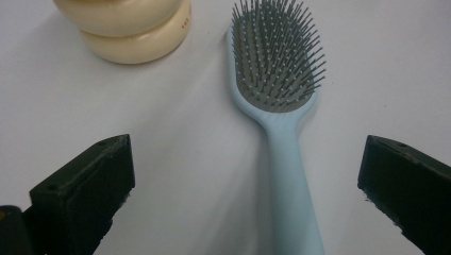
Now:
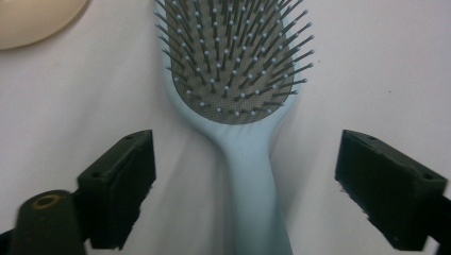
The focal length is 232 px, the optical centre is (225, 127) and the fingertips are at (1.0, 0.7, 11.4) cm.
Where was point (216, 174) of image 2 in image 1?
[260, 154]
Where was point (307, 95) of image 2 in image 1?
[324, 103]
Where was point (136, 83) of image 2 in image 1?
[209, 89]
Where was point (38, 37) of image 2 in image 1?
[154, 58]
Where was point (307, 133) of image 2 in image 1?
[324, 128]
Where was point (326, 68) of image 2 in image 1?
[337, 87]
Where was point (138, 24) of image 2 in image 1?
[212, 53]
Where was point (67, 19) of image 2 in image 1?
[171, 48]
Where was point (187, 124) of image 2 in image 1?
[242, 113]
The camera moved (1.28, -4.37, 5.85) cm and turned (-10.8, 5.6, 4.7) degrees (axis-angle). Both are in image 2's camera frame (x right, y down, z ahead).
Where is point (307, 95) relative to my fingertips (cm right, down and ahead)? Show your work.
In image 1: (324, 103)
Lens distortion: small
Without the rotation = (324, 103) rotated by (10.8, -5.6, -4.7) degrees = (297, 52)
Parallax in y = 52 - 95 = -43 px
Pixels from centre = 52 - 127 = -75 px
Depth = (focal length * move down - pixels from centre * move ahead) / parallax = (232 * (-4.37) - (-75) * 5.85) / (-43) = (-1013.84 - (-438.75)) / (-43) = -575.09 / (-43) = 13.4 cm
Right of the camera = (x - centre x) * depth / focal length = (307 - 225) * 13.4 / 232 = 4.7 cm
Down from the camera = (y - centre y) * depth / focal length = (95 - 127) * 13.4 / 232 = -1.8 cm
Offset = (right, down, depth) - fingertips = (4.7, -1.8, 13.4) - (1.0, 0.7, 11.4) = (3.7, -2.5, 2.0) cm
Between the fingers? no
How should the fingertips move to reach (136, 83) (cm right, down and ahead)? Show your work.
In image 1: (209, 89)
Lens distortion: small
Without the rotation = (209, 89) rotated by (10.8, -5.6, -4.7) degrees = (179, 44)
Parallax in x = 179 - 136 = 43 px
Pixels from centre = 179 - 225 = -46 px
Depth = (focal length * move right - pixels from centre * move ahead) / parallax = (232 * 1.28 - (-46) * 5.85) / 43 = (296.96 - (-269.1)) / 43 = 566.06 / 43 = 13.2 cm
Right of the camera = (x - centre x) * depth / focal length = (136 - 225) * 13.2 / 232 = -5.1 cm
Down from the camera = (y - centre y) * depth / focal length = (83 - 127) * 13.2 / 232 = -2.5 cm
Offset = (right, down, depth) - fingertips = (-5.1, -2.5, 13.2) - (1.0, 0.7, 11.4) = (-6.1, -3.2, 1.8) cm
Between the fingers? no
